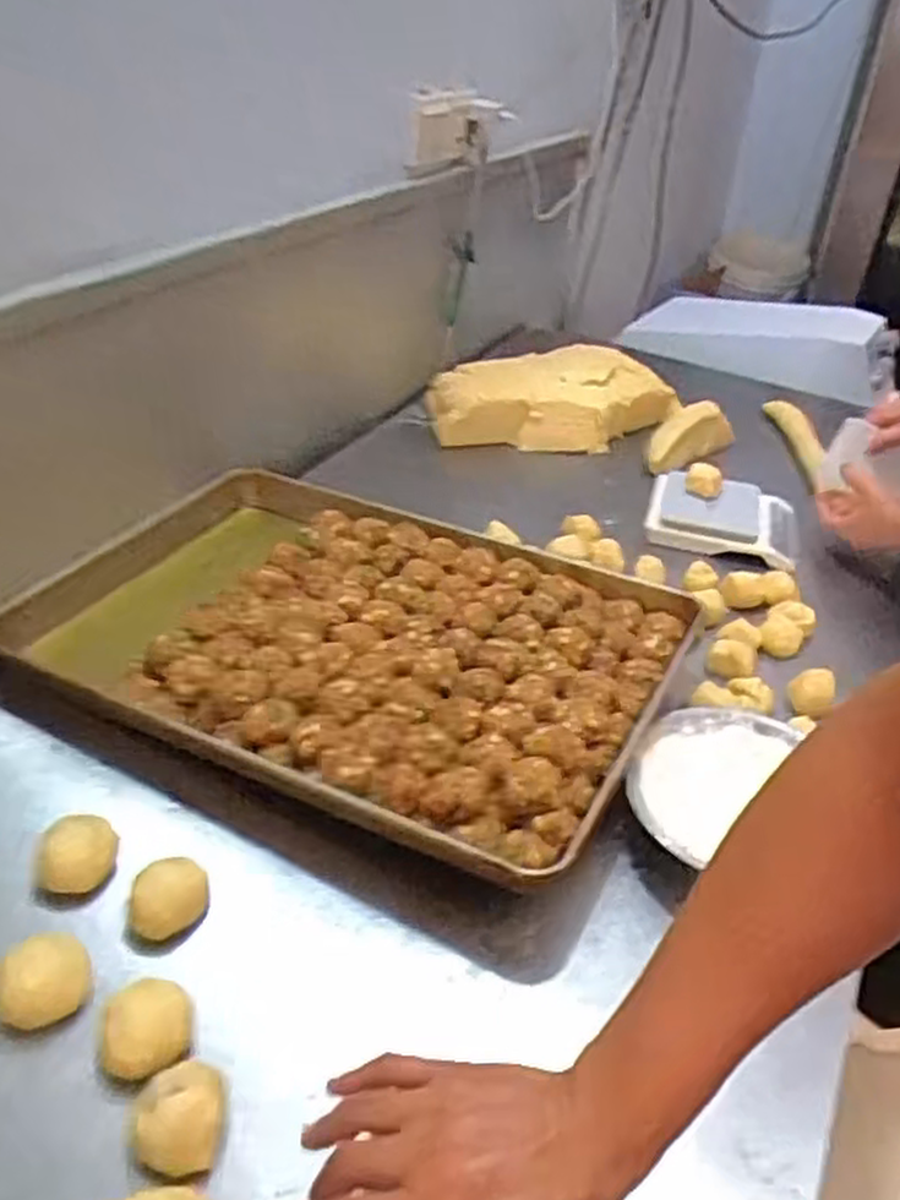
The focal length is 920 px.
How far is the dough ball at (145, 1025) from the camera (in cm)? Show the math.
Edges: (145, 977), (145, 1082)
Physical size ~ 6.7 cm
Size in pixels = 1082 - 977 = 105 px
Depth = focal length * physical size / size in pixels = 920 * 6.7 / 105 = 58.7 cm
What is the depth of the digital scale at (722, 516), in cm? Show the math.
Edges: (647, 506), (798, 534)
Physical size ~ 19.5 cm
Size in pixels = sqrt((798 - 647)**2 + (534 - 506)**2) = 154 px
Depth = focal length * physical size / size in pixels = 920 * 19.5 / 154 = 116.5 cm
